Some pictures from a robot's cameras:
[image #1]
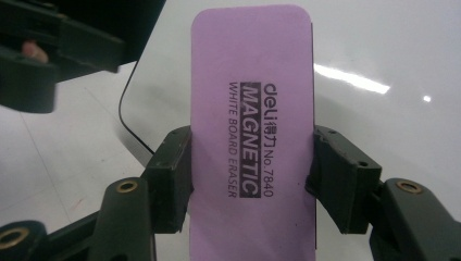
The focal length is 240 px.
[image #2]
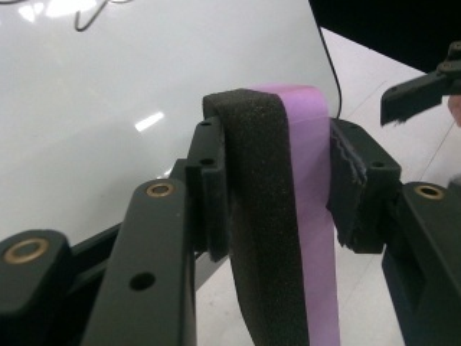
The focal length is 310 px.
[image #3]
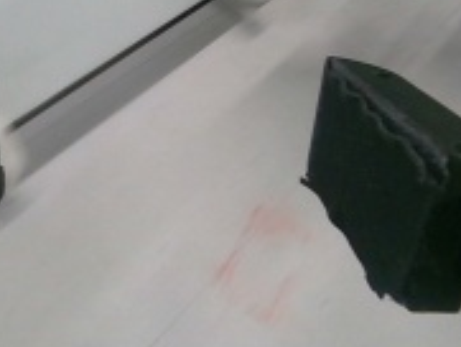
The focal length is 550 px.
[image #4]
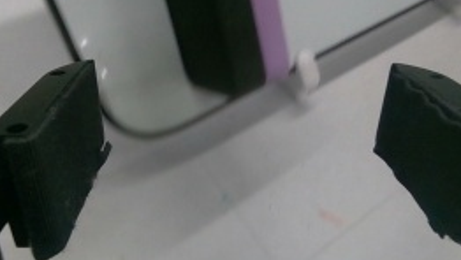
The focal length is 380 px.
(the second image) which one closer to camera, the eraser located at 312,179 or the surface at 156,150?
the eraser located at 312,179
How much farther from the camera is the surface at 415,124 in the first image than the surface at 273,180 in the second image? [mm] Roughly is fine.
27 mm
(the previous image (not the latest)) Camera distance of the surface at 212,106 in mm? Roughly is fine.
263 mm
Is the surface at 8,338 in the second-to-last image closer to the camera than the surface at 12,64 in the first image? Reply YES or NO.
NO
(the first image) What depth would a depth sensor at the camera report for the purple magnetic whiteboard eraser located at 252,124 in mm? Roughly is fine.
96 mm
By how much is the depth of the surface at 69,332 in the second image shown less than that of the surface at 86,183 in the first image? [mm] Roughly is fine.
177 mm
